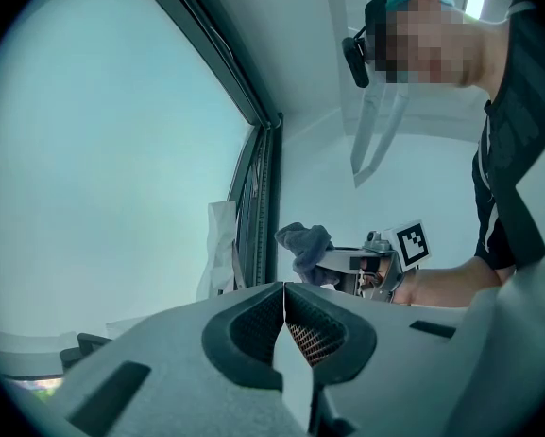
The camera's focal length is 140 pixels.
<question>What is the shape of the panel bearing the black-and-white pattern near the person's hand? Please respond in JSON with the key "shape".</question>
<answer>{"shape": "square"}</answer>
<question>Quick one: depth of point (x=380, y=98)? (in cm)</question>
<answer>54.4 cm.</answer>
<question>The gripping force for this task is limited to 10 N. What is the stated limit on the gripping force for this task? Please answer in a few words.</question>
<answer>10 N.</answer>
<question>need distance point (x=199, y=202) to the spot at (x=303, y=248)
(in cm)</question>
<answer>32.8 cm.</answer>
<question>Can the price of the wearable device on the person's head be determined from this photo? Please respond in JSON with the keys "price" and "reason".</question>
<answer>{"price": null, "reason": "The price cannot be determined from the photo."}</answer>
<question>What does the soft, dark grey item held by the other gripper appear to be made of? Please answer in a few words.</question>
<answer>Fabric or a similar textile.</answer>
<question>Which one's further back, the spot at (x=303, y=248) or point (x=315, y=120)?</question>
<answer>Point (x=315, y=120).</answer>
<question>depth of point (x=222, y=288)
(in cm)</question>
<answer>41.2 cm.</answer>
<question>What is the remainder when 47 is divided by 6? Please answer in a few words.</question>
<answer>The remainder is 5.</answer>
